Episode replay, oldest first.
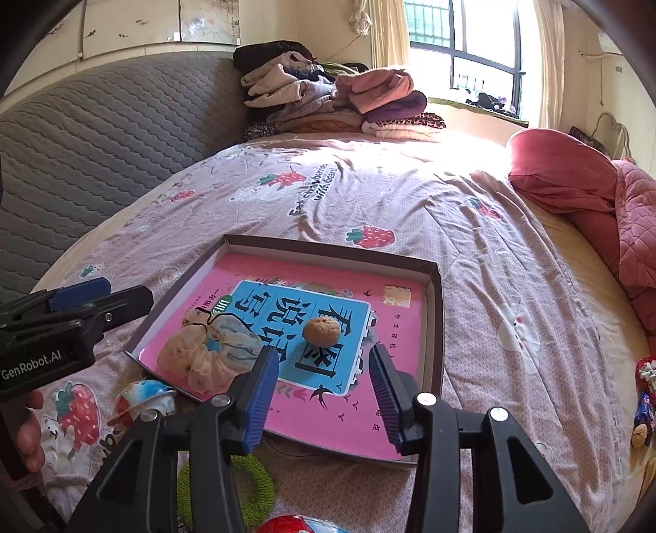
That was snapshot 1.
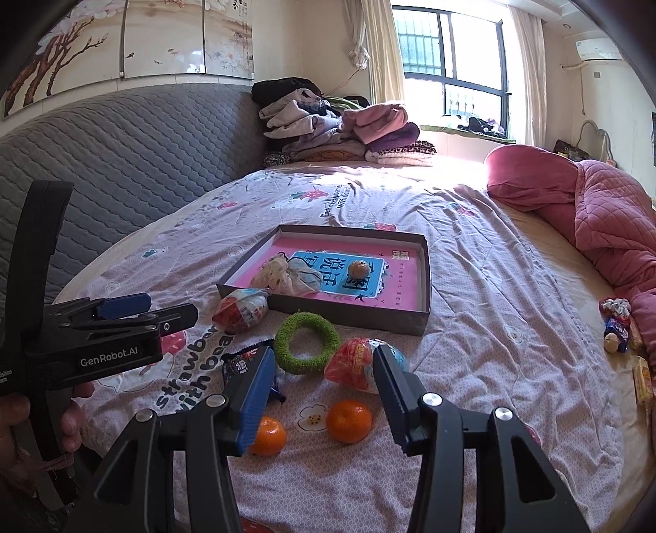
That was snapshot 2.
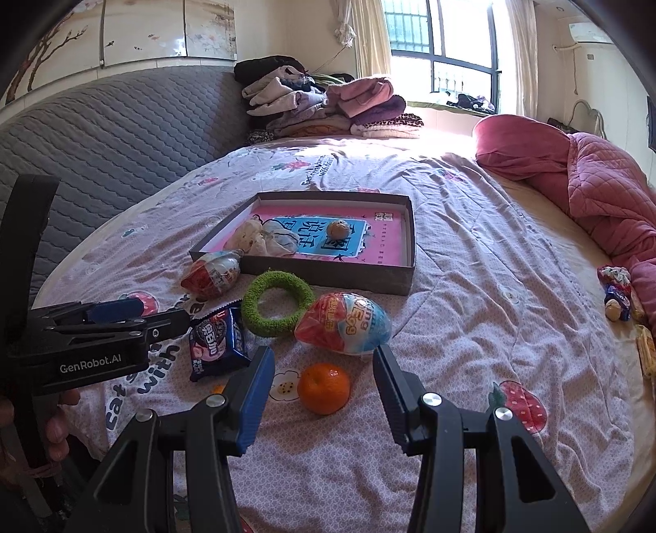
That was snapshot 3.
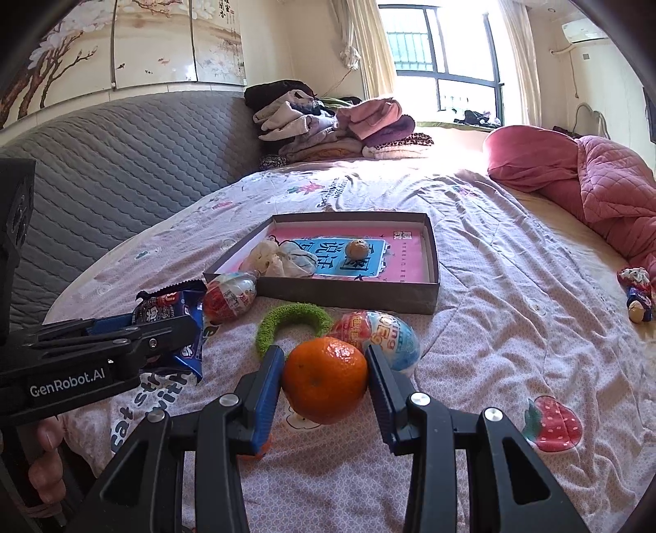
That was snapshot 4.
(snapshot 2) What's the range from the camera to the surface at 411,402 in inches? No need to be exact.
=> Roughly 3 inches from the viewpoint.
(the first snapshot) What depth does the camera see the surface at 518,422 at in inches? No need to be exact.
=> Around 6 inches.
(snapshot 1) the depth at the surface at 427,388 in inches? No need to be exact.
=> Close to 7 inches.
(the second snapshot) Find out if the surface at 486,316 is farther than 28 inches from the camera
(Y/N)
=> N
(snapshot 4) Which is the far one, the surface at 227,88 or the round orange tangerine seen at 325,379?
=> Farther: the surface at 227,88
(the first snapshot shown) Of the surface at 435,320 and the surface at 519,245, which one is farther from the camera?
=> The surface at 519,245 lies farther out.
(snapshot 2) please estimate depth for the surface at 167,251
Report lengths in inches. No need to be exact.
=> 20 inches.
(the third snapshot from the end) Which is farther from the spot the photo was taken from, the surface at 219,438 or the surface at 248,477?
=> The surface at 248,477 is further.
